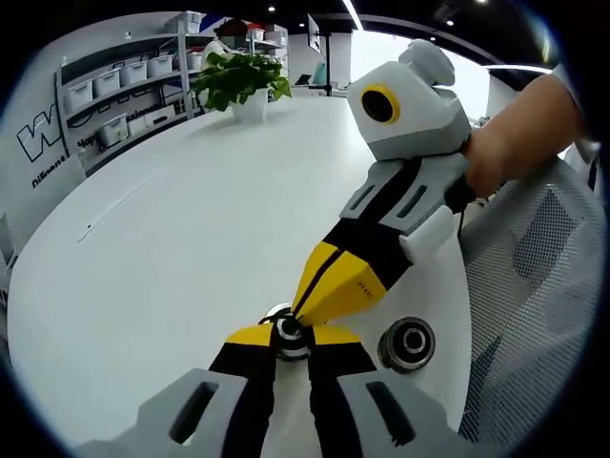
Input: Pick the farther one: the surface at x=225, y=162 or the surface at x=135, y=214.
Output: the surface at x=225, y=162
Input: Is the distance from the camera to the surface at x=408, y=237 greater than the distance to the surface at x=370, y=309?
Output: no
Input: Could you tell me how far apart the surface at x=225, y=162 and the surface at x=211, y=135 really are, in cm?
Output: 29.6 centimetres
Input: what is distance of the surface at x=405, y=242 to the camera
[cm]
Output: 8.4 centimetres
Input: Depth estimate for the surface at x=211, y=135, please. [cm]
Output: 56.0 centimetres
Input: What's the depth of the surface at x=241, y=129 in this frame, in cm?
Output: 58.0 centimetres
